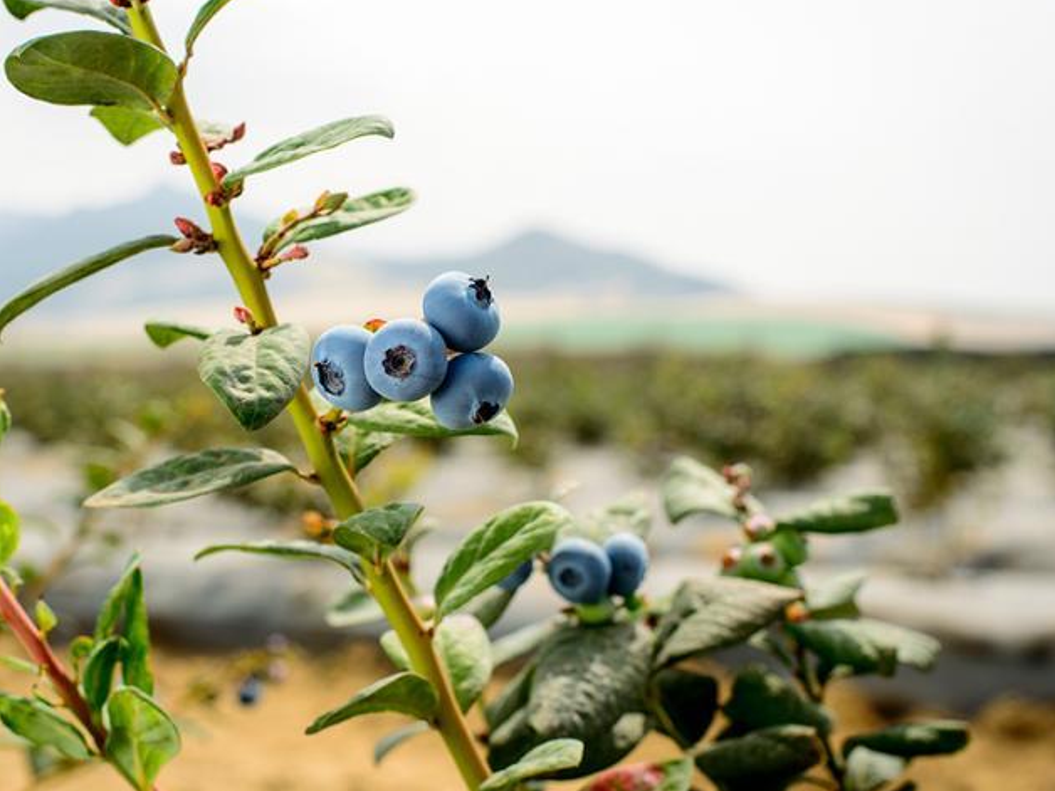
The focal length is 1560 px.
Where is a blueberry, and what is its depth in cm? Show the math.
Position in the image: (405, 360)
Edge pixels: (368, 380), (442, 338)
Size in pixels = √((442 - 368)² + (380 - 338)²) = 85 px
True size ≈ 1.5 cm
Distance from the camera = focal length · true size / size in pixels = 1560 · 1.5 / 85 = 27.5 cm
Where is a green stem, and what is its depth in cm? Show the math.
Position in the image: (328, 454)
Edge pixels: (133, 17), (476, 790)
Size in pixels = √((476 - 133)² + (790 - 17)²) = 846 px
True size ≈ 16.0 cm
Distance from the camera = focal length · true size / size in pixels = 1560 · 16.0 / 846 = 29.5 cm
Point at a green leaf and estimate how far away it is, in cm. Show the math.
Position in the image: (190, 477)
Edge pixels: (84, 501), (288, 459)
Size in pixels = √((288 - 84)² + (501 - 459)²) = 208 px
True size ≈ 3.9 cm
Distance from the camera = focal length · true size / size in pixels = 1560 · 3.9 / 208 = 29.2 cm
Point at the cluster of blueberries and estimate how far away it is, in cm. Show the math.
Position in the image: (422, 358)
Edge pixels: (313, 375), (494, 338)
Size in pixels = √((494 - 313)² + (375 - 338)²) = 185 px
True size ≈ 3.4 cm
Distance from the camera = focal length · true size / size in pixels = 1560 · 3.4 / 185 = 28.7 cm
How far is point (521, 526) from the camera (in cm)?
31.0
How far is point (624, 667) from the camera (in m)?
0.339
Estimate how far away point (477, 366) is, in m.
0.285
